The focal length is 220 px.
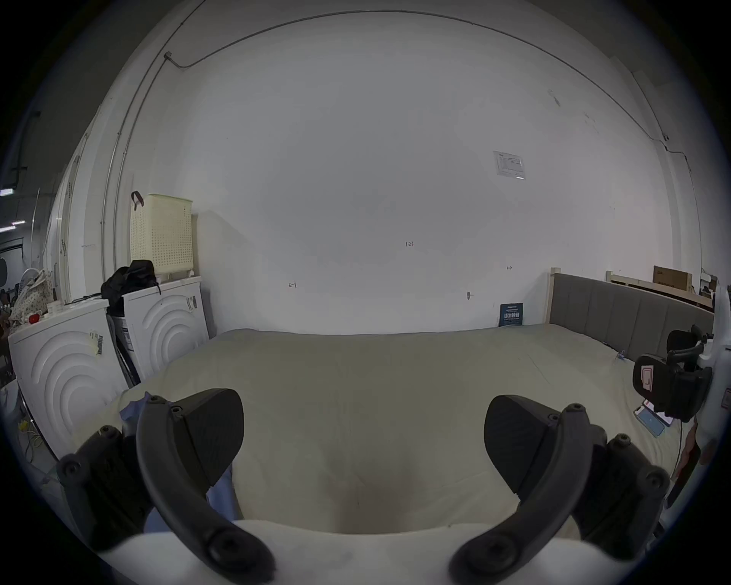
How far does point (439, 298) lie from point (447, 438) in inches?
31.85

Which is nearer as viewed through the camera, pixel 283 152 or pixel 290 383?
pixel 290 383

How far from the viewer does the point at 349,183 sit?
1.026 metres

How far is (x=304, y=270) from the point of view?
3.672 feet

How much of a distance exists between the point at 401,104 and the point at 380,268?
989 mm

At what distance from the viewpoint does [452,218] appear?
3.406 feet

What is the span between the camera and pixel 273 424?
44.4 centimetres

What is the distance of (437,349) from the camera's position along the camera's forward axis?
869 millimetres

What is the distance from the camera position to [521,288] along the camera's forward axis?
1079 mm

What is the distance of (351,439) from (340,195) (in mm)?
1050

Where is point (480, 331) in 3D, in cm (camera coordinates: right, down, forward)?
(60.0, 20.3, 102.4)

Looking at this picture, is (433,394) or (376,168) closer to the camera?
(433,394)

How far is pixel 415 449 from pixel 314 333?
2.960 feet

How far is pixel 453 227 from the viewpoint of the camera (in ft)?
3.434

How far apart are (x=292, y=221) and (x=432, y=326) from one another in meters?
0.952

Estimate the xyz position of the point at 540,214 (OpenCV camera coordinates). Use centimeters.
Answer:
(107.5, -48.7, 99.3)

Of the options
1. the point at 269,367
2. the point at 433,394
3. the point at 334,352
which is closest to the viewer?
the point at 433,394

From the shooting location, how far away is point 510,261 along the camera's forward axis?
1.058 meters

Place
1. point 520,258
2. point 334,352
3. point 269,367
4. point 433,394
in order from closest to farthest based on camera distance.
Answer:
point 433,394, point 269,367, point 334,352, point 520,258

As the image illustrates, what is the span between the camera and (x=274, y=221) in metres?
1.077

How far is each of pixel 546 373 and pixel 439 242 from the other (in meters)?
0.793

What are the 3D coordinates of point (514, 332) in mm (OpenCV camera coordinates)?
(777, 204, 949)

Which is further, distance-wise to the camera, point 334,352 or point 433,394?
point 334,352
